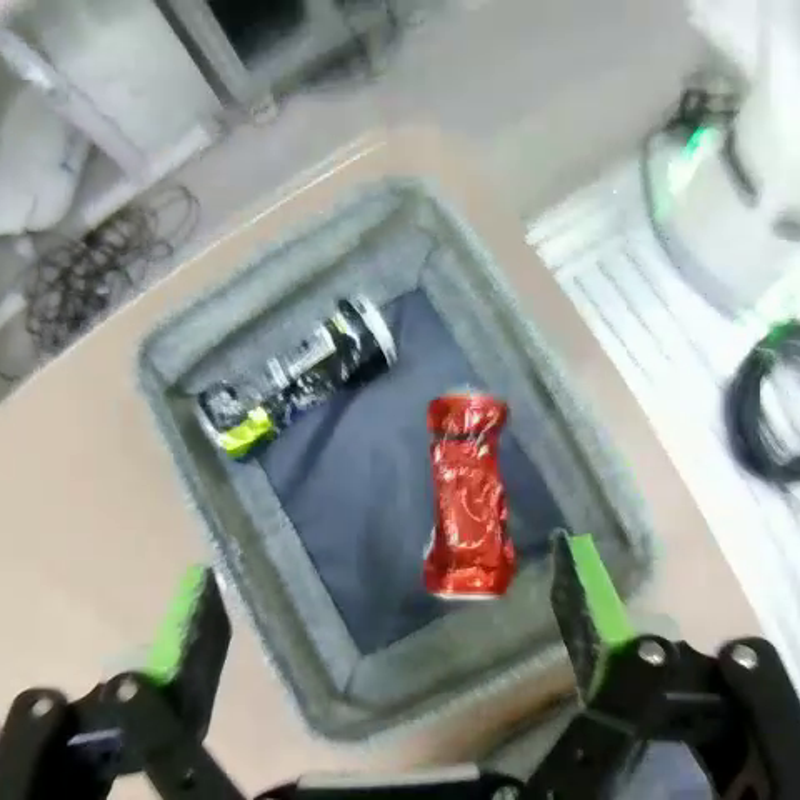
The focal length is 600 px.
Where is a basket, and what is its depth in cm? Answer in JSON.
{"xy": [185, 417], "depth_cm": 39.3}
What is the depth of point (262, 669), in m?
0.40
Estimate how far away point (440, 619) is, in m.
0.38
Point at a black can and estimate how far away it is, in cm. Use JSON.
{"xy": [302, 377], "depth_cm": 38.4}
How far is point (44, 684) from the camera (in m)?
0.42
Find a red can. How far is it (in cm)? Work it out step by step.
Position in the image: (467, 490)
Edge pixels: (470, 392), (470, 599)
Size in the image = 599 − 392 = 207 px
True size ≈ 12.1 cm
Depth = focal length × true size ÷ size in the image = 600 × 12.1 ÷ 207 = 35.1 cm
